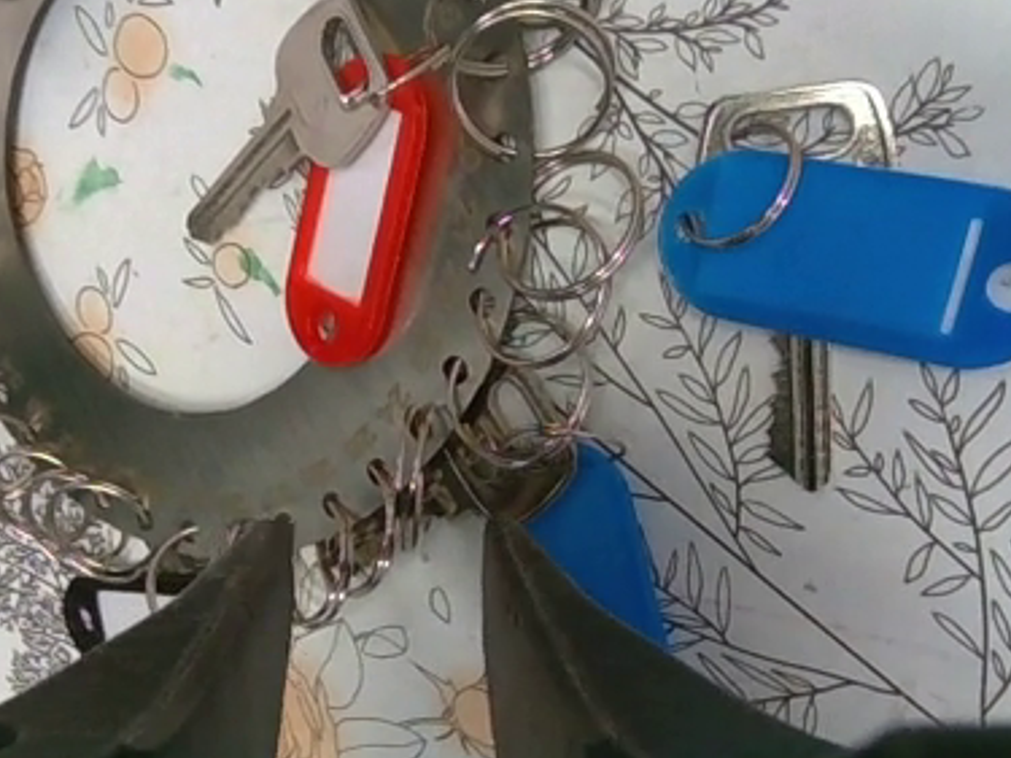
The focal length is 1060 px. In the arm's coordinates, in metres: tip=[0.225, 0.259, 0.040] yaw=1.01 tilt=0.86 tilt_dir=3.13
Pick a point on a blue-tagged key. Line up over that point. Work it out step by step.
Blue-tagged key: pixel (888, 260)
Where the gripper would land: (461, 505)
Error right in the image ≈ 0.060 m
Error up in the image ≈ 0.040 m
Image right, in the arm's axes = (cos(yaw), sin(yaw)) = (cos(1.01), sin(1.01)) = (0.532, 0.847)
Image up, in the arm's axes = (-sin(yaw), cos(yaw)) = (-0.847, 0.532)
Move = error right · image right + error up · image up = 0.060 · (0.532, 0.847) + 0.040 · (-0.847, 0.532) = (-0.002, 0.072) m
Goal = tip + move = (0.225, 0.259) + (-0.002, 0.072) = (0.223, 0.331) m
Length of the move = √((-0.002)² + 0.072²) = 0.072 m
Lined up to begin with (within 0.02 m)? 0.072 ≥ 0.02, so no
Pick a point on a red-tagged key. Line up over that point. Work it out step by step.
Red-tagged key: pixel (359, 225)
Where the gripper would land: (461, 505)
Error right in the image ≈ -0.015 m
Error up in the image ≈ 0.043 m
Image right, in the arm's axes = (cos(yaw), sin(yaw)) = (cos(1.01), sin(1.01)) = (0.532, 0.847)
Image up, in the arm's axes = (-sin(yaw), cos(yaw)) = (-0.847, 0.532)
Move = error right · image right + error up · image up = -0.015 · (0.532, 0.847) + 0.043 · (-0.847, 0.532) = (-0.044, 0.010) m
Goal = tip + move = (0.225, 0.259) + (-0.044, 0.010) = (0.181, 0.269) m
Length of the move = √((-0.044)² + 0.010²) = 0.045 m
Lined up to begin with (within 0.02 m)? 0.045 ≥ 0.02, so no
